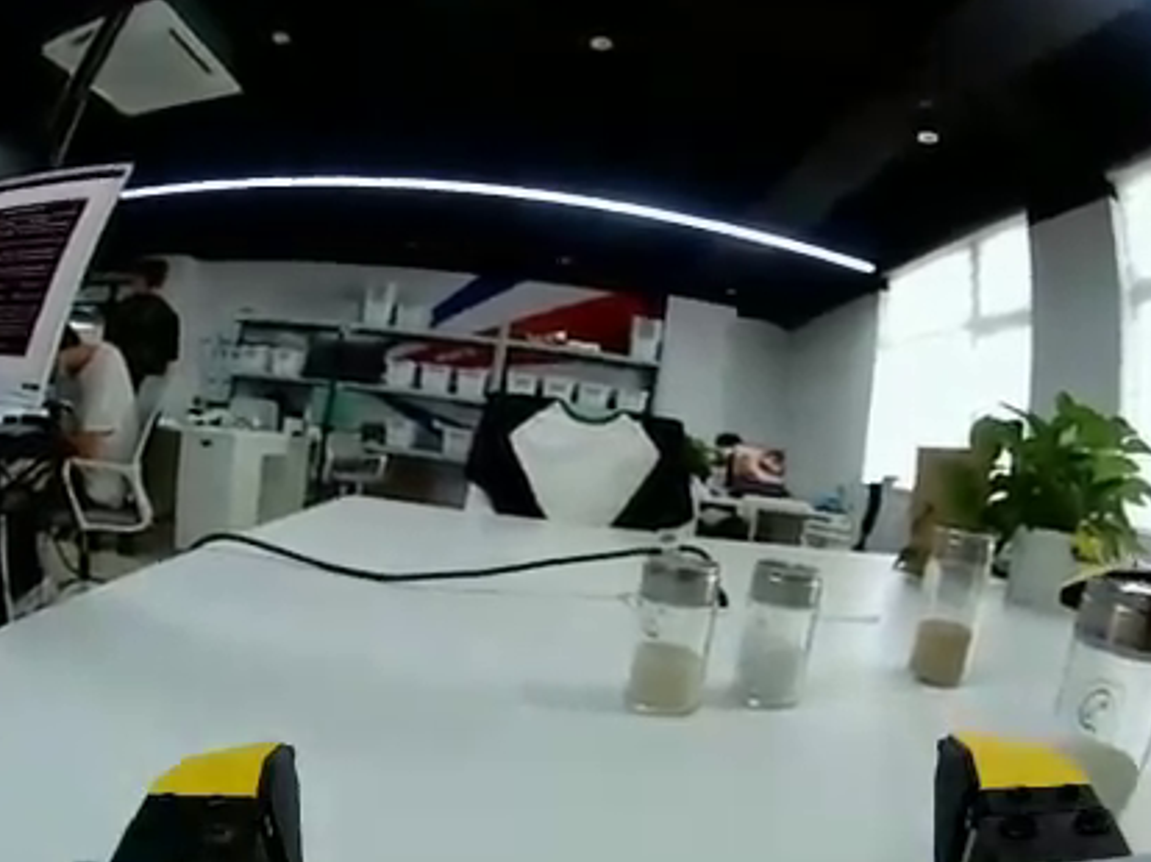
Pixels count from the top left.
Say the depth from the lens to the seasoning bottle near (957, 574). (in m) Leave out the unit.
0.393

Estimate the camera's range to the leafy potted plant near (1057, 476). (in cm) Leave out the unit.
76.1

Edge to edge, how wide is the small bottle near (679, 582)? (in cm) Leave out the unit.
4.1

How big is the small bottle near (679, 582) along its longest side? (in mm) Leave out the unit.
94

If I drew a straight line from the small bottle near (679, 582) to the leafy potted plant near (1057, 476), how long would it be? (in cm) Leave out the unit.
81.3

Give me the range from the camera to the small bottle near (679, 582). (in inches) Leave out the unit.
12.5

